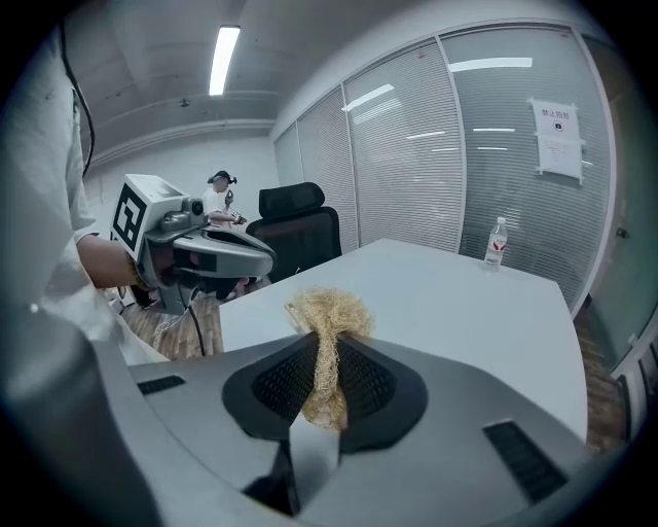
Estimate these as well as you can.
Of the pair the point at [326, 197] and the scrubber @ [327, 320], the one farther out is the point at [326, 197].
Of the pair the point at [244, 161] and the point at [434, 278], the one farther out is the point at [244, 161].
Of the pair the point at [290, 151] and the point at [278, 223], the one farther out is the point at [290, 151].
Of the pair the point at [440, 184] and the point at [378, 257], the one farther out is the point at [440, 184].
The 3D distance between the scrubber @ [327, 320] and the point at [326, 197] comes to 2043 mm.
